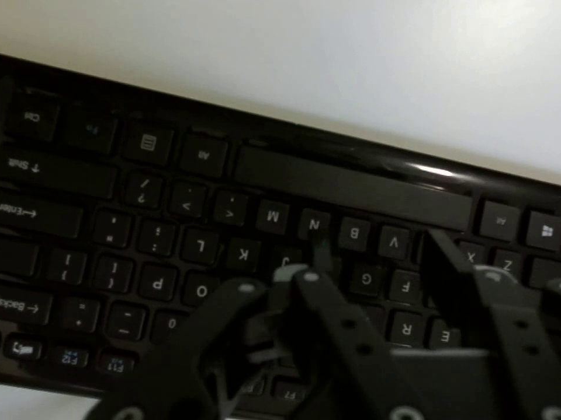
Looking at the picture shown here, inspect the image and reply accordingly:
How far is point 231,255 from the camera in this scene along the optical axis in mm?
188

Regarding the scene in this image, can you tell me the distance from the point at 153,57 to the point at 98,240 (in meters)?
0.087

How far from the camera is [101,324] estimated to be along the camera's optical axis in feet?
0.608

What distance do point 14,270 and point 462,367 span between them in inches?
6.84

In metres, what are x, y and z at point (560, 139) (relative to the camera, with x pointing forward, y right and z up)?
(0.215, 0.143, 0.036)

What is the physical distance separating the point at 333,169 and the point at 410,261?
0.184ft

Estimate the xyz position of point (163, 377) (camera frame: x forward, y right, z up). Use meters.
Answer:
(0.087, -0.023, -0.034)

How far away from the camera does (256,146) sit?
192mm

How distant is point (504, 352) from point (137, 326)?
5.80 inches

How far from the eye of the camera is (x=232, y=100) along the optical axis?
20.4 cm

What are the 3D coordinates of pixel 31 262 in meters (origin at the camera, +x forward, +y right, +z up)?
(0.181, -0.103, -0.022)

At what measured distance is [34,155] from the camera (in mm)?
182

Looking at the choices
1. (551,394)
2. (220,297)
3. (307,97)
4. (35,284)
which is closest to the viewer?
(551,394)

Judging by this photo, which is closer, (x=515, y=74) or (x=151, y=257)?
(x=151, y=257)

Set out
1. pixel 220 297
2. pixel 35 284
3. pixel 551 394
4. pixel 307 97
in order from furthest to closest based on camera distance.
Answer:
pixel 307 97 → pixel 35 284 → pixel 220 297 → pixel 551 394

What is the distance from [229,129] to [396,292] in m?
0.106

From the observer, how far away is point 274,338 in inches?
4.66

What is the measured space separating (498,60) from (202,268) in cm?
17.5

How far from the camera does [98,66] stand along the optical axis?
0.200m

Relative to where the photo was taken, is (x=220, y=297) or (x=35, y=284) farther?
(x=35, y=284)

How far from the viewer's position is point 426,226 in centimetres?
19.7

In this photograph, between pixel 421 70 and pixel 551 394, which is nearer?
pixel 551 394

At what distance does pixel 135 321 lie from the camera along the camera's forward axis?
0.607 feet
